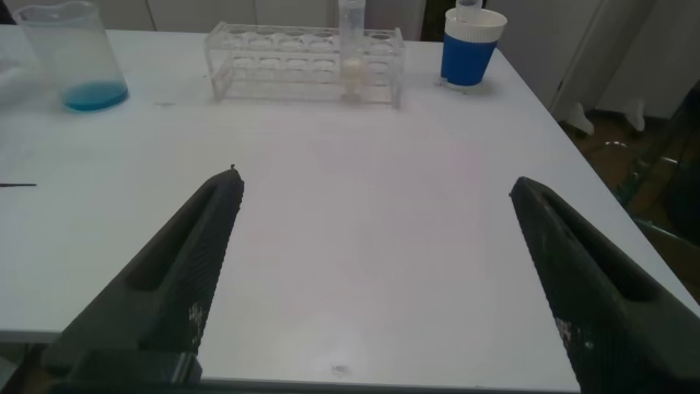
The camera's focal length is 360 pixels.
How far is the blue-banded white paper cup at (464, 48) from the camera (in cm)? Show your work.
Actual size ≈ 6.1 cm
Endpoints: (444, 46), (492, 51)
Apparent size = √((492 − 444)² + (51 − 46)²) = 48 px
Distance = focal length × actual size / apparent size = 360 × 6.1 / 48 = 45.8 cm
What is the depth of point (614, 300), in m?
0.073
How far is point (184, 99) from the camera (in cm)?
45.9
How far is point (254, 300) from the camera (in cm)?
24.9
